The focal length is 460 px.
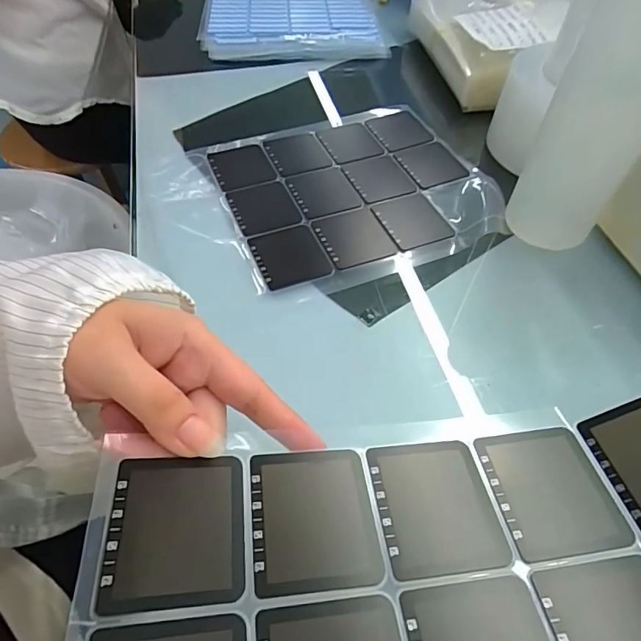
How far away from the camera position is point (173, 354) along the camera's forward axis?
0.672 ft

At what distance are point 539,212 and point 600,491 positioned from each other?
21.8 cm

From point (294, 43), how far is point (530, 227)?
1.138 ft

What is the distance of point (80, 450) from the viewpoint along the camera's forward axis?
21.0 centimetres

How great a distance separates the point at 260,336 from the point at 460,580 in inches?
7.55

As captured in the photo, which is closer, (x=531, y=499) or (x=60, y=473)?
(x=531, y=499)

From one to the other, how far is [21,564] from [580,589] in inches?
13.99

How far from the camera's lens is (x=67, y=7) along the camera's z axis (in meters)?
0.76

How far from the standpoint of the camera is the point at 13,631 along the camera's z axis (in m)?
0.28

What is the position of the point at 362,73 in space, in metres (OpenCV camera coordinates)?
(0.051, -0.306, 0.566)

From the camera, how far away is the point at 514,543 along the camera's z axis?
0.19 m

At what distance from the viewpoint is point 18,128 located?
1283mm

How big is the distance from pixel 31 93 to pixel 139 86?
0.39 m

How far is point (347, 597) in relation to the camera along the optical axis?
168 mm

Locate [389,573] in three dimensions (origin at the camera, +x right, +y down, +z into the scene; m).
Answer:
(0.026, 0.097, 0.175)

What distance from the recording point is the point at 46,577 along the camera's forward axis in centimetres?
32.4

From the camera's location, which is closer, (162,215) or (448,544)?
(448,544)

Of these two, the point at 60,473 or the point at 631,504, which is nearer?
the point at 631,504

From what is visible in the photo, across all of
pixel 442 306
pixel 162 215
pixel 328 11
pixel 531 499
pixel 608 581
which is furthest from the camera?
pixel 328 11

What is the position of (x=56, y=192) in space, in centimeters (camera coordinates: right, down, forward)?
(-39.4, -19.2, 68.3)

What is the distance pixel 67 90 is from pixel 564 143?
2.701 feet

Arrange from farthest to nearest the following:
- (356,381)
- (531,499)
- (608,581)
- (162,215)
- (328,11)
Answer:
(328,11) → (162,215) → (356,381) → (531,499) → (608,581)

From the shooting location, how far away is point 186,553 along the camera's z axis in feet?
0.62
